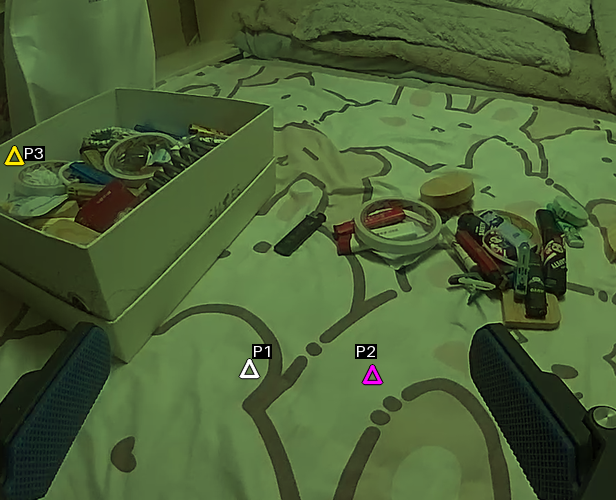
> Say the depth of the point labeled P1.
The range from the camera to the point labeled P1 is 12.5 in.
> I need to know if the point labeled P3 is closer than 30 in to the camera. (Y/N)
Y.
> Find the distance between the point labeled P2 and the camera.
The photo places the point labeled P2 at a depth of 12.1 in.
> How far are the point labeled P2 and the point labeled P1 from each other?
The distance from the point labeled P2 to the point labeled P1 is 3.7 in.
